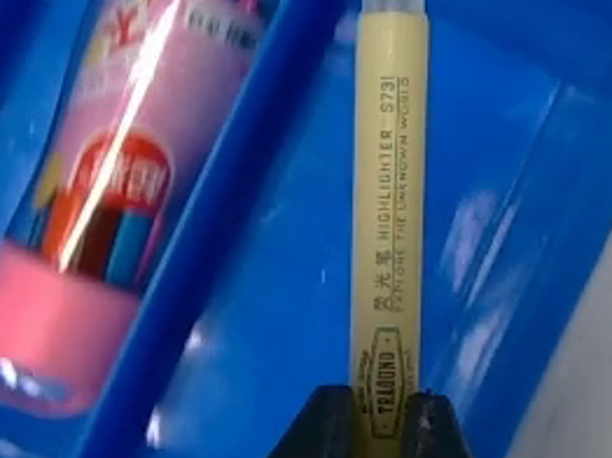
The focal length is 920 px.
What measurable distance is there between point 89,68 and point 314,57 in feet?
0.235

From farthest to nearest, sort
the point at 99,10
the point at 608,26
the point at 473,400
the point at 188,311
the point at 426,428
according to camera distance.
the point at 188,311
the point at 99,10
the point at 608,26
the point at 473,400
the point at 426,428

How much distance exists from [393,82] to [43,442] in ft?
0.627

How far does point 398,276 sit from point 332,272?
148 millimetres

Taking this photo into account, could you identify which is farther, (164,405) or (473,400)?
(164,405)

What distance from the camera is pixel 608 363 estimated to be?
0.290 metres

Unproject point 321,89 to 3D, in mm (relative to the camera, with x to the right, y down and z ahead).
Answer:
(5, -43, 292)

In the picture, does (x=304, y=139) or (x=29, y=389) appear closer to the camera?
(x=29, y=389)

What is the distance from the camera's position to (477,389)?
8.24 inches

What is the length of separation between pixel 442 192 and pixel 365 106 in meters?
0.150

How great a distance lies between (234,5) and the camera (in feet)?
0.825

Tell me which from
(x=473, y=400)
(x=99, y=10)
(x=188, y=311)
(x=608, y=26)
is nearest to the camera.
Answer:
(x=473, y=400)

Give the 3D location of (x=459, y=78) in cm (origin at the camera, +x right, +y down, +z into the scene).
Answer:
(4.9, -4.7, 29.3)

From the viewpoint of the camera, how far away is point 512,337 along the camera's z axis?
20.9 cm

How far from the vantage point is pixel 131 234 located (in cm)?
25.2

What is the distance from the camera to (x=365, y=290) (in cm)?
14.3

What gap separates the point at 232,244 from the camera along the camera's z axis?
11.40 inches

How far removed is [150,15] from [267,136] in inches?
2.23

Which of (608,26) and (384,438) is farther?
(608,26)

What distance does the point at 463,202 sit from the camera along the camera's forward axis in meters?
0.290

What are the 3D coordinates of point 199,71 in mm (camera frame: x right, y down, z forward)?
(-27, -41, 250)

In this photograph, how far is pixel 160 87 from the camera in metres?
0.248
